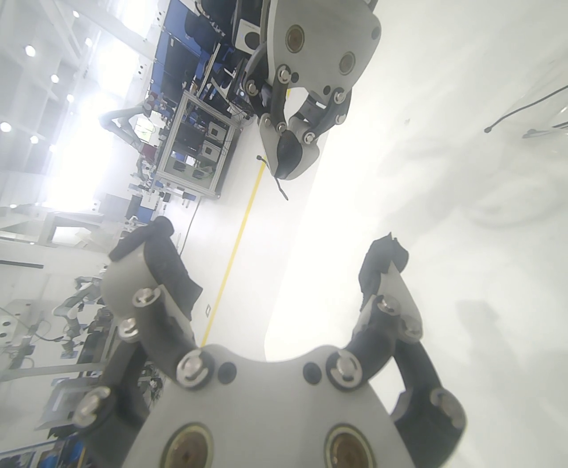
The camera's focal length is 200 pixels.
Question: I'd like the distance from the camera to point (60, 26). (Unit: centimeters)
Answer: about 556.5 centimeters

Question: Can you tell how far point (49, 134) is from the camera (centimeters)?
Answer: about 634.8 centimeters

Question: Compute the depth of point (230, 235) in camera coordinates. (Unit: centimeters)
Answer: about 244.2 centimeters

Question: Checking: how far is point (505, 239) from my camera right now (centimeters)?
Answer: about 20.8 centimeters

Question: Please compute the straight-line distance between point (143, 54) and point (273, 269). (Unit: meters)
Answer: about 8.021 meters

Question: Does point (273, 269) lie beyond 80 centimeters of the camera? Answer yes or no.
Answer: yes

